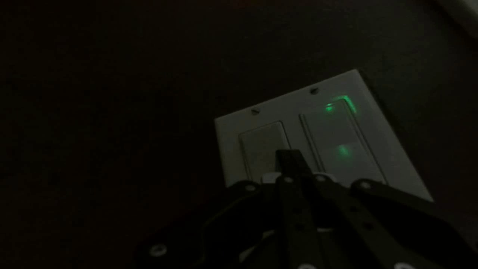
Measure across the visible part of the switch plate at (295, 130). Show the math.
Real span ≈ 12.2 cm
Edges: (214, 121), (395, 135)
Apparent span = √((395 - 214)² + (135 - 121)²) = 182 px
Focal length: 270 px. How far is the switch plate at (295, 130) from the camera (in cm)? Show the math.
Depth = focal length · real span / apparent span = 270 · 12.2 / 182 = 18.1 cm
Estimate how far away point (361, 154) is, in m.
0.167
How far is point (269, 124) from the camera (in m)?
0.196
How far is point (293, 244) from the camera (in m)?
0.078
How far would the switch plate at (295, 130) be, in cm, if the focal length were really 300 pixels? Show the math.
Depth = focal length · real span / apparent span = 300 · 12.2 / 182 = 20.1 cm
